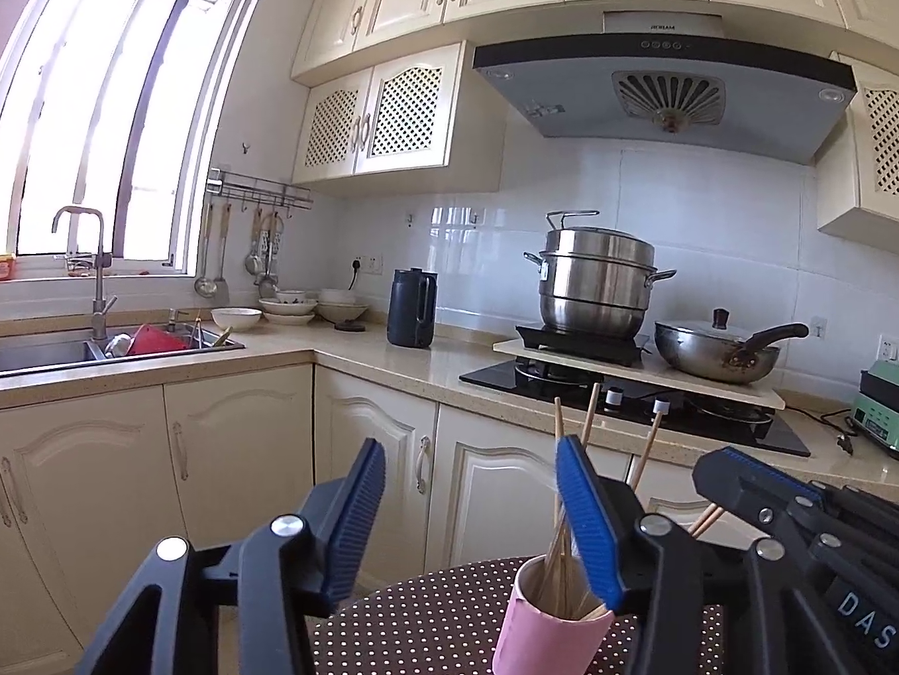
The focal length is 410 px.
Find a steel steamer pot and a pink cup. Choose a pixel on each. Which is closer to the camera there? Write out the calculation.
Steel steamer pot: pixel (595, 275), depth: about 92.1 cm
Pink cup: pixel (544, 655), depth: about 23.2 cm
Comparison: 23.2 < 92.1
Closer to the camera: pink cup
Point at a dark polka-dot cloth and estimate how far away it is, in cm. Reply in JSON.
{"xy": [404, 661], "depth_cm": 28.4}
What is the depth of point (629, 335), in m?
0.977
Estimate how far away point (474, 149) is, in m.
1.235
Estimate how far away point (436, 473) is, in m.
0.900
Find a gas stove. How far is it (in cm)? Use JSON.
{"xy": [731, 422], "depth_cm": 77.6}
